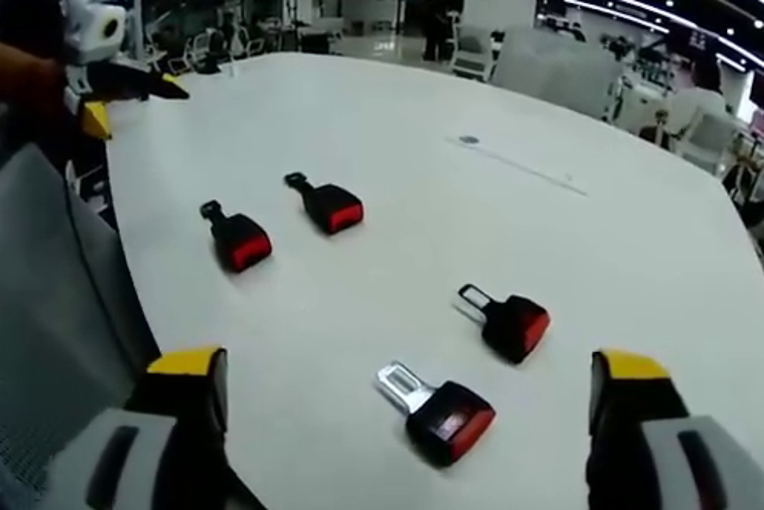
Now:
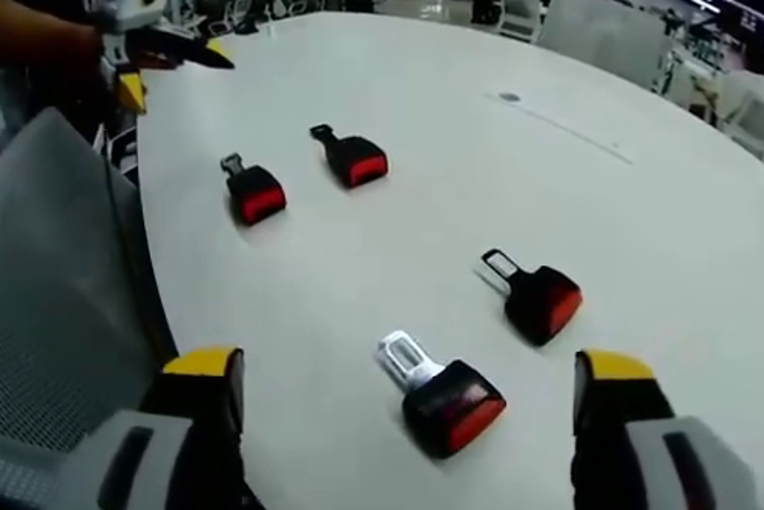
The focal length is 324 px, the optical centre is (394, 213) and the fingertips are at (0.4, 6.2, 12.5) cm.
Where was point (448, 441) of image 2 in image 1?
[450, 451]
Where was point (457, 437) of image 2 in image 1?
[457, 446]
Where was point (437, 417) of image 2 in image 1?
[439, 431]
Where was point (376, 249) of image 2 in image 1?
[360, 291]
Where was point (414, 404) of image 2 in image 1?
[417, 422]
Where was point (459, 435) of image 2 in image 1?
[459, 445]
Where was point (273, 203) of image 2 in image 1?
[259, 251]
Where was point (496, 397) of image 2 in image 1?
[487, 408]
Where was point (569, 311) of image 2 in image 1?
[540, 331]
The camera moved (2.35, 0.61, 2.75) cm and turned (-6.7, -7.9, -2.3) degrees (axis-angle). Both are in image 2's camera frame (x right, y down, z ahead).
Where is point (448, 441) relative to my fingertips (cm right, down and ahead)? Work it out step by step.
In image 1: (450, 451)
Lens distortion: large, but it mostly cancels out here
With the camera's turn undone = (450, 451) rotated by (6.7, 7.9, 2.3) degrees = (483, 406)
Disparity in x = 483 - 448 = 35 px
Pixels from centre = 483 - 394 = 89 px
Depth = (focal length * move right - pixels from centre * move ahead) / disparity = (324 * 2.35 - 89 * 2.75) / 35 = (761.4 - 244.75) / 35 = 516.65 / 35 = 14.8 cm
Right of the camera ~ 3.0 cm
Down from the camera ~ 12.9 cm
Offset = (right, down, depth) - fingertips = (3.0, 12.9, 14.8) - (0.4, 6.2, 12.5) = (2.6, 6.7, 2.3) cm
Would the fingertips close on that exact spot? no
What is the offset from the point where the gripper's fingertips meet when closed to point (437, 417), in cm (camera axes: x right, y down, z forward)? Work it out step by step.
In image 1: (439, 431)
Lens distortion: large, but it mostly cancels out here
With the camera's turn undone = (439, 431) rotated by (6.7, 7.9, 2.3) degrees = (473, 387)
Disparity in x = 473 - 437 = 36 px
Pixels from centre = 473 - 394 = 79 px
Depth = (focal length * move right - pixels from centre * move ahead) / disparity = (324 * 2.35 - 79 * 2.75) / 36 = (761.4 - 217.25) / 36 = 544.15 / 36 = 15.1 cm
Right of the camera ~ 2.4 cm
Down from the camera ~ 11.2 cm
Offset = (right, down, depth) - fingertips = (2.4, 11.2, 15.1) - (0.4, 6.2, 12.5) = (2.0, 5.0, 2.6) cm
Would the fingertips close on that exact spot? no
